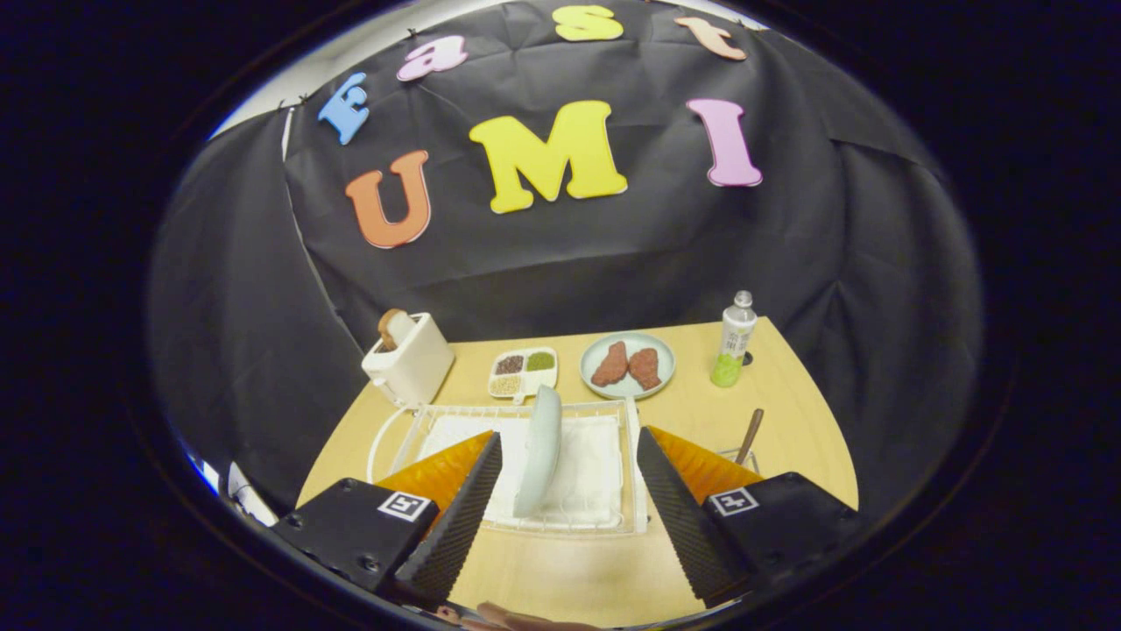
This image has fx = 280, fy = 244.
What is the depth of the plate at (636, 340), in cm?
58.7
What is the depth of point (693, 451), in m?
0.106
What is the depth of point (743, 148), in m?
0.447
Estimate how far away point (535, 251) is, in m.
0.684
